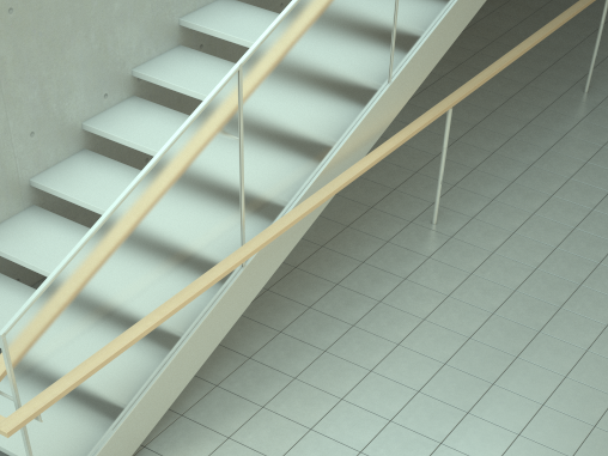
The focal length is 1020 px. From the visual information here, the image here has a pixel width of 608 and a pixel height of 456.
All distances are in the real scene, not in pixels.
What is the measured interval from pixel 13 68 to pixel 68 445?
7.53ft

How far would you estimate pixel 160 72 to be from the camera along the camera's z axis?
701 cm

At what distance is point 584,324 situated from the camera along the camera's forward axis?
6546mm

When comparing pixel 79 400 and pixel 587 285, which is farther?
pixel 587 285

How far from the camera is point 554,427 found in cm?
567

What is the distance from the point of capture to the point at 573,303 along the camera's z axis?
6.75 metres

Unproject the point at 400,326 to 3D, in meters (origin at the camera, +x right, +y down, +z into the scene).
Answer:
(0.59, 0.58, 6.46)

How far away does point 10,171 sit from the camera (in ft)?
20.8

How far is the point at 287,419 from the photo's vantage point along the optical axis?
223 inches

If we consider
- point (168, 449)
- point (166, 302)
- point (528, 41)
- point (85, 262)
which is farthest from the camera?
point (528, 41)

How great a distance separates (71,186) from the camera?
21.1 feet

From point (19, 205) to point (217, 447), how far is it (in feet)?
6.55

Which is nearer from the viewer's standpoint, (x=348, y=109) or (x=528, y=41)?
(x=348, y=109)

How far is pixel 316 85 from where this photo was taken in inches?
231

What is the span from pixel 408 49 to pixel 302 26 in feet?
4.05

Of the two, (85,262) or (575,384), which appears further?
(575,384)

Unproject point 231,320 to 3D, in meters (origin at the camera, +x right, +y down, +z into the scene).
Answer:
(-0.40, 0.49, 5.75)

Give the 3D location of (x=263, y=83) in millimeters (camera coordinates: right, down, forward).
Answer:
(-189, -649, 5438)

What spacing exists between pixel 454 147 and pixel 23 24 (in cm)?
358

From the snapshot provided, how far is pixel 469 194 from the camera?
7913 millimetres

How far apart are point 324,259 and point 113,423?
2.39 m

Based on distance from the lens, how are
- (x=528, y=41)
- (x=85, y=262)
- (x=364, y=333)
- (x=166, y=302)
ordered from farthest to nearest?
1. (x=528, y=41)
2. (x=364, y=333)
3. (x=166, y=302)
4. (x=85, y=262)

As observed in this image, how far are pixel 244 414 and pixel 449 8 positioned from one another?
9.33 feet
